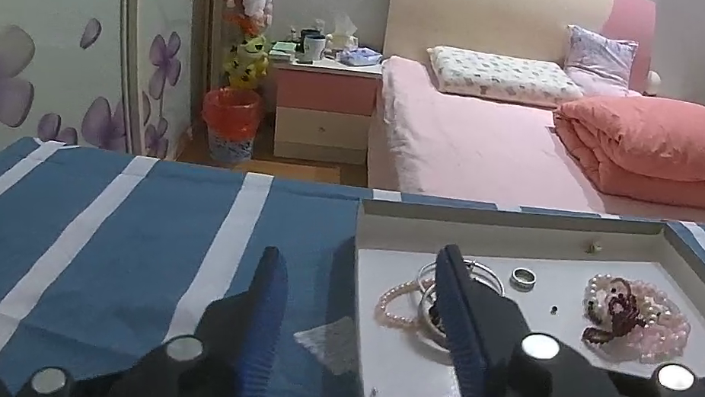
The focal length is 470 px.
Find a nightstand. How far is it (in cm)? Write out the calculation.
Position in the image: (323, 100)
Edge pixels: (317, 160), (326, 60)
Size in pixels = sqrt((326 - 317)**2 + (160 - 60)**2) = 100 px
Physical size ~ 46.5 cm
Distance from the camera = focal length * physical size / size in pixels = 470 * 46.5 / 100 = 218.6 cm
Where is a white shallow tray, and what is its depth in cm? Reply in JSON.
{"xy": [408, 382], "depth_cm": 25.8}
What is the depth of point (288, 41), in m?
2.254
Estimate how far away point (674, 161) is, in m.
1.151
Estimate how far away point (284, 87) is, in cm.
204.5
